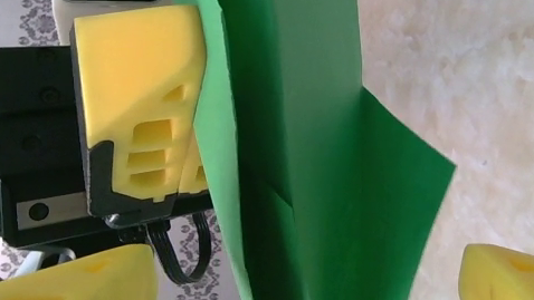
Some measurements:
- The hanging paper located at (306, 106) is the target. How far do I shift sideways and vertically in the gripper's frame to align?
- Shift 1 millimetre left and 34 millimetres up.
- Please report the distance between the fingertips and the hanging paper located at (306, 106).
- 35 millimetres away.
